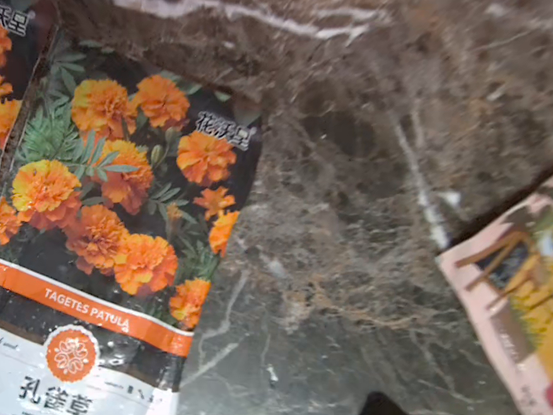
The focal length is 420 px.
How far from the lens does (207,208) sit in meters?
0.200

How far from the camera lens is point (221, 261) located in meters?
0.212

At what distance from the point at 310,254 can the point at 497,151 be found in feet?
0.370

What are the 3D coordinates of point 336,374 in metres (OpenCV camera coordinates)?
(0.026, 0.079, 0.238)

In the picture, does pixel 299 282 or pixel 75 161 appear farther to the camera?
pixel 299 282

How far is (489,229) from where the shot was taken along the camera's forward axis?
25.6 centimetres

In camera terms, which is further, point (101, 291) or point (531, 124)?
point (531, 124)

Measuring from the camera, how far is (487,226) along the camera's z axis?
25.7 centimetres

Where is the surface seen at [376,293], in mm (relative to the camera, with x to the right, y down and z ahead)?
(47, 40, 243)

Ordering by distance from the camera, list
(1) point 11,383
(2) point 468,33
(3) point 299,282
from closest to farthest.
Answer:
(1) point 11,383
(3) point 299,282
(2) point 468,33

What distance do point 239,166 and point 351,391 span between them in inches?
4.89

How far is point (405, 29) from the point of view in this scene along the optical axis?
0.776 feet

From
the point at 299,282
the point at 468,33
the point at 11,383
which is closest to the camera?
the point at 11,383

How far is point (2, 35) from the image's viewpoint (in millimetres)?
160

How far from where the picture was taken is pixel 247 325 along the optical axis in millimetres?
219

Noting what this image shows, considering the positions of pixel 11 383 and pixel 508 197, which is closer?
pixel 11 383

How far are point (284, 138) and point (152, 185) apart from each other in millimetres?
70

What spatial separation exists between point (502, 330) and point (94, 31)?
0.826 ft

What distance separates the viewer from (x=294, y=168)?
22.1cm

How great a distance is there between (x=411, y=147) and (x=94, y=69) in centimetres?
16.4

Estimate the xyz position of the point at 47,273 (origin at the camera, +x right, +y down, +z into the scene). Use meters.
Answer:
(-0.104, 0.029, 0.177)

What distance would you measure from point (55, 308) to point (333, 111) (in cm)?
16.2

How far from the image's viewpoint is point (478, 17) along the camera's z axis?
251mm
